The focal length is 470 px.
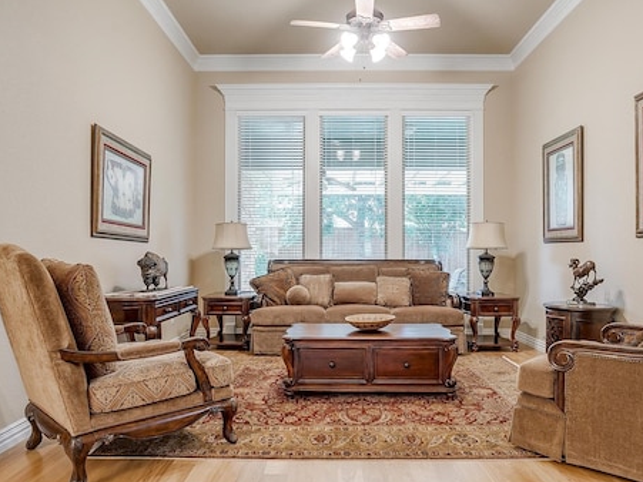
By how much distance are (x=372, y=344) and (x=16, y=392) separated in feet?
7.05

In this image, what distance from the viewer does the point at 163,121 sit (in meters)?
5.08

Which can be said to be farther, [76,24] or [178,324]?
[178,324]

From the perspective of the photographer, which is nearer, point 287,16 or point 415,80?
point 287,16

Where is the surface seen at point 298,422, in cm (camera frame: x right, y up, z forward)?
(-13, -113, 289)

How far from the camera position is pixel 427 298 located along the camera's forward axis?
5.11 m

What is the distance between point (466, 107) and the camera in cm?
581

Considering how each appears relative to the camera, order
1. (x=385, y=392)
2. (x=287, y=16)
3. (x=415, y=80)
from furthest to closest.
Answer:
(x=415, y=80)
(x=287, y=16)
(x=385, y=392)

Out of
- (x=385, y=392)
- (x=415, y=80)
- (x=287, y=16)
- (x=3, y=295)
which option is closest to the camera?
(x=3, y=295)

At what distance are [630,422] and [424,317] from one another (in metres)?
2.73

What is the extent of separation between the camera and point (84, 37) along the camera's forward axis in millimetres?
3572

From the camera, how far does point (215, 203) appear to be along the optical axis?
240 inches

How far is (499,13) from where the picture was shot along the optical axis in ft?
15.5

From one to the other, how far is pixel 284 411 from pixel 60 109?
247 centimetres

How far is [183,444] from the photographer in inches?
102

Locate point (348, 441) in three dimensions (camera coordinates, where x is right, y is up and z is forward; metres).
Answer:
(0.16, -1.12, 2.59)

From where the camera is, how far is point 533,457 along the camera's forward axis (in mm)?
2295

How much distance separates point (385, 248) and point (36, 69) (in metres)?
3.97

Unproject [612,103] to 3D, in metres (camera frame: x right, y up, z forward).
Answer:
(2.39, 1.13, 3.69)

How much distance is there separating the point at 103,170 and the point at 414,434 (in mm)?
2949

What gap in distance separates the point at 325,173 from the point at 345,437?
3.90 metres

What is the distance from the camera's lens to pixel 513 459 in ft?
7.48

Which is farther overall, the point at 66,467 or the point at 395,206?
the point at 395,206
